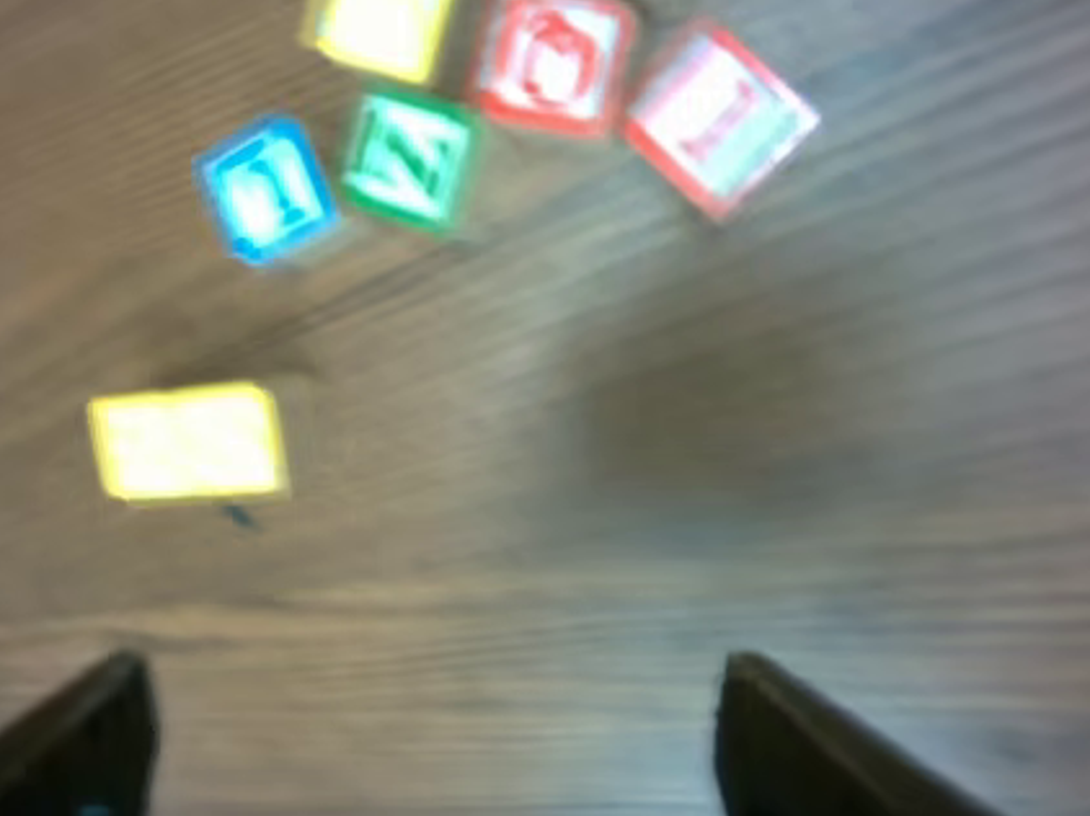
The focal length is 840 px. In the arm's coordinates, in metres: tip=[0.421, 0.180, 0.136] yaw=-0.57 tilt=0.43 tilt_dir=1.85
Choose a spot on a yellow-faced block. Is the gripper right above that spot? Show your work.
Yellow-faced block: at (189, 442)
Spot straight below the gripper: (607, 445)
Offset right in the picture ≈ -0.113 m
Offset up in the picture ≈ -0.002 m
Picture right, in the arm's axes = (cos(yaw), sin(yaw)) = (cos(-0.57), sin(-0.57)) = (0.842, -0.540)
Picture up, in the arm's axes = (-sin(yaw), cos(yaw)) = (0.540, 0.842)
Move = offset right × picture right + offset up × picture up = -0.113 × (0.842, -0.540) + (-0.002) × (0.540, 0.842) = (-0.096, 0.059) m
Target = tip + move = (0.421, 0.180) + (-0.096, 0.059) = (0.325, 0.239) m
Distance to move = √((-0.096)² + 0.059²) = 0.113 m
Lined up (within 0.02 m)? 0.113 ≥ 0.02, so no
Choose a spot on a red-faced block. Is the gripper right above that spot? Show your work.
Red-faced block: at (551, 68)
Spot straight below the gripper: (607, 445)
Offset right in the picture ≈ -0.011 m
Offset up in the picture ≈ 0.093 m
Picture right, in the arm's axes = (cos(yaw), sin(yaw)) = (cos(-0.57), sin(-0.57)) = (0.842, -0.540)
Picture up, in the arm's axes = (-sin(yaw), cos(yaw)) = (0.540, 0.842)
Move = offset right × picture right + offset up × picture up = -0.011 × (0.842, -0.540) + 0.093 × (0.540, 0.842) = (0.041, 0.084) m
Target = tip + move = (0.421, 0.180) + (0.041, 0.084) = (0.462, 0.264) m
Distance to move = √(0.041² + 0.084²) = 0.093 m
Lined up (within 0.02 m)? 0.093 ≥ 0.02, so no
